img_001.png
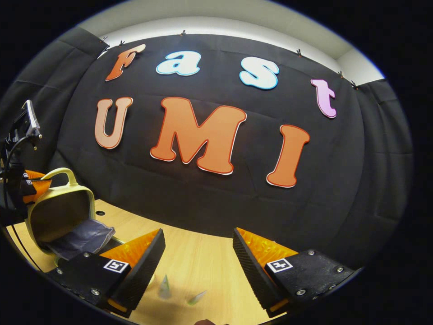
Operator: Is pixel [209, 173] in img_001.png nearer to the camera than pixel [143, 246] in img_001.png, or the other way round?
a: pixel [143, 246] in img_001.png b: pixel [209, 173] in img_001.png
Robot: a: pixel [143, 246] in img_001.png
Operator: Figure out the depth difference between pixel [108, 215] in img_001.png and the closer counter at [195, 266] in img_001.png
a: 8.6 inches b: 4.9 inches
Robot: b: 4.9 inches
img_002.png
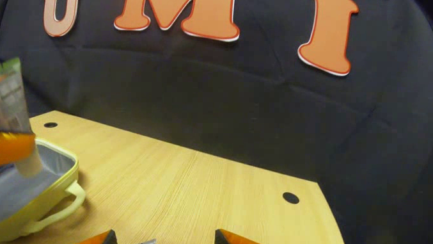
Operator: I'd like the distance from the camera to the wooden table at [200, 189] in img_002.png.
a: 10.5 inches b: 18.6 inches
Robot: b: 18.6 inches
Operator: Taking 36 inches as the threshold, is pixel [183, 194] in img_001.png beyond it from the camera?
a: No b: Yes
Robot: a: No
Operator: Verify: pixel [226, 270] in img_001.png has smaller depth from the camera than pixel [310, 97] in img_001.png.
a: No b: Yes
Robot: b: Yes
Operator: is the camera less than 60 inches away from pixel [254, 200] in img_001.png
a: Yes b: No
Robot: a: Yes
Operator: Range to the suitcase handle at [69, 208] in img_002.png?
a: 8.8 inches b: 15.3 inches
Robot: a: 8.8 inches
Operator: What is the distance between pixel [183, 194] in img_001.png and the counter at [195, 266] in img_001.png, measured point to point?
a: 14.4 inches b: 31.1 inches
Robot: a: 14.4 inches
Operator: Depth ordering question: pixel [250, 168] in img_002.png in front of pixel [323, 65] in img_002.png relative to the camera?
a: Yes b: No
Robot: b: No
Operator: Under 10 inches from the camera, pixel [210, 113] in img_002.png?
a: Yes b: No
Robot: b: No
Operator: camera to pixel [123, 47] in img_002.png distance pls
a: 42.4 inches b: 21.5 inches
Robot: b: 21.5 inches
